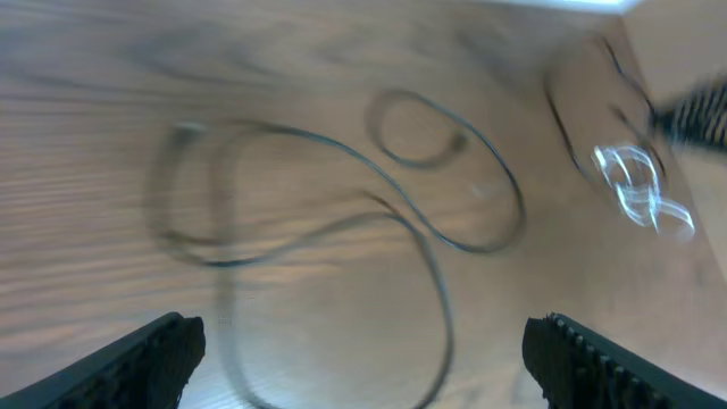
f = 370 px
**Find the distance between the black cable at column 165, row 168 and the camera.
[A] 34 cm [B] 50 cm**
A

